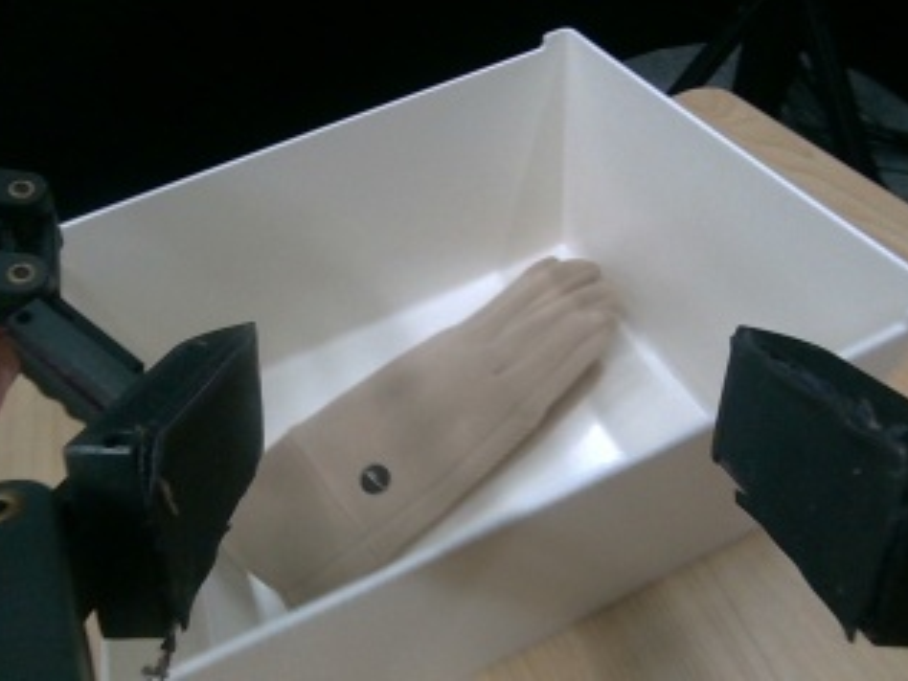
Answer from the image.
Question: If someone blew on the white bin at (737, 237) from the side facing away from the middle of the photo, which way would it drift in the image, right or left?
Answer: Left.

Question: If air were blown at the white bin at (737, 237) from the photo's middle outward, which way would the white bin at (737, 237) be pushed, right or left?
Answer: Right.

